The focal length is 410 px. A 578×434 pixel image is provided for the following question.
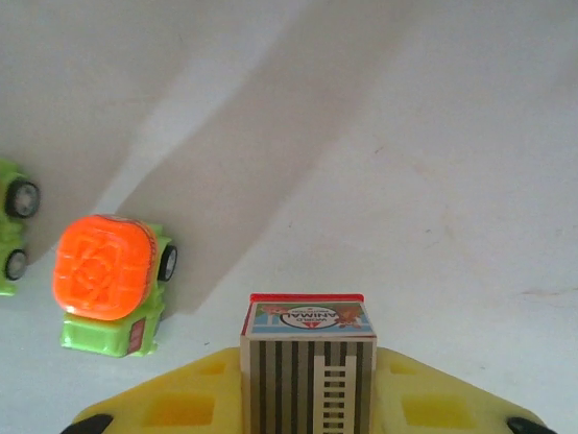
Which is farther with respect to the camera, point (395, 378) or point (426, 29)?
point (426, 29)

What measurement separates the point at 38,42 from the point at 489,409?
174 mm

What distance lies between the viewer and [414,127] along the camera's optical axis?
14.9cm

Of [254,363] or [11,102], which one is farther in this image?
[11,102]

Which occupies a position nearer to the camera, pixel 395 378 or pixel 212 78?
pixel 395 378

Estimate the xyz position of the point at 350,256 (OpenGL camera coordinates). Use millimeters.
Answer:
(23, -15, -152)

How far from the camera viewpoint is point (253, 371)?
0.076 m

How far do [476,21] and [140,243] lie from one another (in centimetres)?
13.9

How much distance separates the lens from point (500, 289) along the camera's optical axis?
0.152 m

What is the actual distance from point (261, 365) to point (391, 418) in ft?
0.084

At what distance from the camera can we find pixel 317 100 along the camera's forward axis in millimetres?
149

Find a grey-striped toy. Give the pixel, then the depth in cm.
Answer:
(308, 377), 7.6 cm

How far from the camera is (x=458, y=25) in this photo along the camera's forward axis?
14.8cm

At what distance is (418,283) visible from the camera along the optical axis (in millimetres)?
152

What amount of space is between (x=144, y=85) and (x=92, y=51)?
2.2 centimetres

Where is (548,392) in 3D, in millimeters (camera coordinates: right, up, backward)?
(102, -69, -154)

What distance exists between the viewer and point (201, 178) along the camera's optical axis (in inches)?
5.92

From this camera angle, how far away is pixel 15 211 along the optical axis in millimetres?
140
